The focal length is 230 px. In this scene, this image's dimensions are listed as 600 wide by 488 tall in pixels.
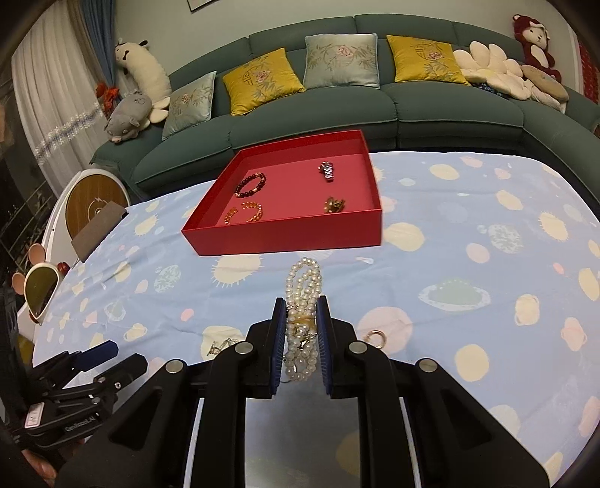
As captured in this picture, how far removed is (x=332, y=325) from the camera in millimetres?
90

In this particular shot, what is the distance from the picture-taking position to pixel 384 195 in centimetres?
29.7

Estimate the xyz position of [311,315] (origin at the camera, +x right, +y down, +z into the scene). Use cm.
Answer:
(0.6, 3.8, 11.8)

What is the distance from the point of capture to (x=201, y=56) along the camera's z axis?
45.46 inches

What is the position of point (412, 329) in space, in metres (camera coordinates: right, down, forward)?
(0.094, 0.071, 0.168)

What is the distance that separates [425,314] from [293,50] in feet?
5.106

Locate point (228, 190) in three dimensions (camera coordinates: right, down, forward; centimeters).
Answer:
(-12.4, -9.3, 38.2)

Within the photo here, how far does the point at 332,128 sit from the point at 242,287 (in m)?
0.762

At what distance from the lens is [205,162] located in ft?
3.153

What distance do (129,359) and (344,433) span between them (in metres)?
0.173

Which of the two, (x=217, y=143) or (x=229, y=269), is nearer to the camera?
(x=229, y=269)

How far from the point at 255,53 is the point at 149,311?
160.2cm

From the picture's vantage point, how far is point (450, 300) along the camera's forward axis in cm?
17.3

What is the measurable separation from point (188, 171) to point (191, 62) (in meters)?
1.037

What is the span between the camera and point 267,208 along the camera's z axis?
339 mm

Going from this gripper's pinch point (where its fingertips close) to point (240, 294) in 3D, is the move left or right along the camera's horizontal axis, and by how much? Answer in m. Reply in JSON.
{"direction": "left", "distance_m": 0.065}

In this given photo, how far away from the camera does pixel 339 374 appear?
6.5cm

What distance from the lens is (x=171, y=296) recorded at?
0.855ft

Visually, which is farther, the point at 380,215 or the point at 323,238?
the point at 323,238

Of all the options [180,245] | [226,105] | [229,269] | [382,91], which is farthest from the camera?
[226,105]

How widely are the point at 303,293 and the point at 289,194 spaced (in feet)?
0.825

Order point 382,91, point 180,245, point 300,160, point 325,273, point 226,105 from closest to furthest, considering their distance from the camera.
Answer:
point 325,273 < point 180,245 < point 300,160 < point 382,91 < point 226,105

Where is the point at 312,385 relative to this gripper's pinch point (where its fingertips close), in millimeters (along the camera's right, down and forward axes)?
(8, 75, 28)

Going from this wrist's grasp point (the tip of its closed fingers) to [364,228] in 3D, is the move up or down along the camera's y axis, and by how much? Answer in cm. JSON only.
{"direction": "up", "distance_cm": 5.1}

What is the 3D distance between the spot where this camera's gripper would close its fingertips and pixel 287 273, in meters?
0.117

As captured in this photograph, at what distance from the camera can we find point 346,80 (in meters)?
0.958

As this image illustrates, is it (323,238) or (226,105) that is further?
(226,105)
